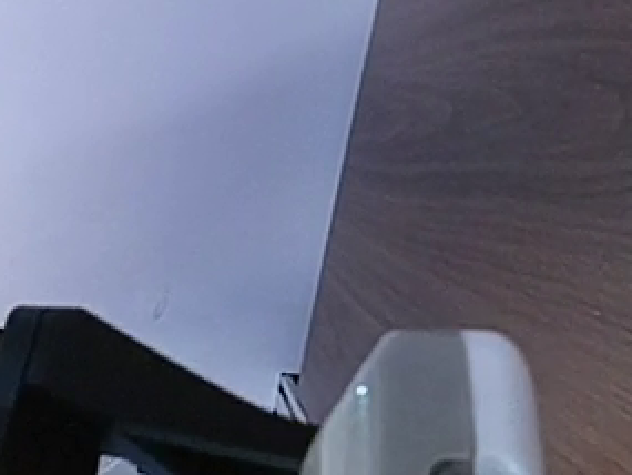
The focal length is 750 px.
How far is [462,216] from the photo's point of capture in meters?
0.42

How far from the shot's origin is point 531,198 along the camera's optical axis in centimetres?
34.0

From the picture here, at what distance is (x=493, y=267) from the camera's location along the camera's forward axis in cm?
36.7

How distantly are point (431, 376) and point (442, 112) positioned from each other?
0.42 m

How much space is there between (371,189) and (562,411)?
339 mm

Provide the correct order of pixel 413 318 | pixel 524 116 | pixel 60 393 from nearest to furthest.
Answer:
1. pixel 60 393
2. pixel 524 116
3. pixel 413 318

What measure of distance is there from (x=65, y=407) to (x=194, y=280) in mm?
607

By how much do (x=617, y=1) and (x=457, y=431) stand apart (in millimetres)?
278

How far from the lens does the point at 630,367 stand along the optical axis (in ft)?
0.81

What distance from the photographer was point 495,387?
0.224 ft

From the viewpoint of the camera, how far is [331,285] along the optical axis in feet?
2.17

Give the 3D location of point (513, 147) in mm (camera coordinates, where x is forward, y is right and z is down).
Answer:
(367, 99, -45)

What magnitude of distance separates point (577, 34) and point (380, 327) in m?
0.26

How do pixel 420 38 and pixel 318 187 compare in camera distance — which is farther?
pixel 318 187

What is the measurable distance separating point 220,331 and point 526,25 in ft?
1.59

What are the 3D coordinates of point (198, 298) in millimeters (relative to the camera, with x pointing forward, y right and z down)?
(749, -118, 62)

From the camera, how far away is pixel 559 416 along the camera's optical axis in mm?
287

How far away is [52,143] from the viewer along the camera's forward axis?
704mm

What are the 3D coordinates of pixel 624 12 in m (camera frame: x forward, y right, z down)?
(0.282, 0.127, -0.092)

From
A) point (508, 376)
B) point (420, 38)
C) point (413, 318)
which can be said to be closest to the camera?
point (508, 376)

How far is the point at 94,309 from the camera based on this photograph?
734 mm

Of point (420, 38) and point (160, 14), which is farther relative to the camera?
point (160, 14)

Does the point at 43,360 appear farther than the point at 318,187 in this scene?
No
